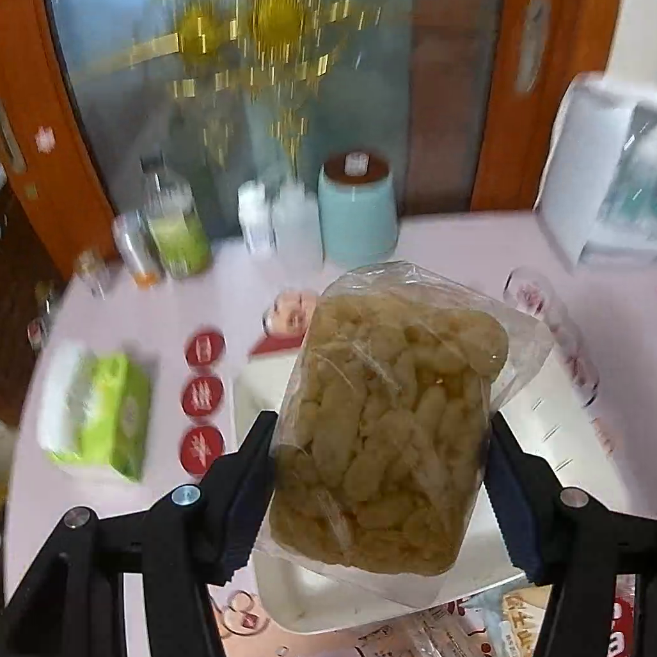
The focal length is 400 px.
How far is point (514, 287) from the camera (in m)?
0.52
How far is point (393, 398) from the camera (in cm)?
9.8
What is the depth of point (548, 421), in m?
0.38
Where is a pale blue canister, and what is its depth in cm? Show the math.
Pixel: (359, 213)
Edges: (319, 214), (396, 205)
Size in the image = √((396 - 319)² + (214 - 205)²) = 78 px
Physical size ≈ 9.9 cm
Distance from the camera = focal length × physical size / size in the image = 400 × 9.9 / 78 = 50.8 cm
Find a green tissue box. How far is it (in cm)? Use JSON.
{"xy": [100, 412], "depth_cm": 32.2}
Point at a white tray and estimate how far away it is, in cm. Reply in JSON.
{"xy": [308, 597], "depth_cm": 28.3}
